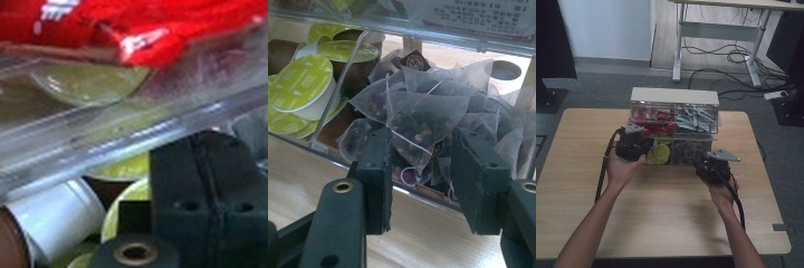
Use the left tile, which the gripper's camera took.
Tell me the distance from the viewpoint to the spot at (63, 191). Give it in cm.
19.4 centimeters.
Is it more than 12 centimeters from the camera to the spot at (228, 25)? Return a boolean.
False
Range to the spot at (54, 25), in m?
0.053 meters.
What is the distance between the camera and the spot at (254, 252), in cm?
8.4 centimeters.
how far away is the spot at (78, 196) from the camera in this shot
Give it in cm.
19.7 centimeters.
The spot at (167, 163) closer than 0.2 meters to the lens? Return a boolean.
True
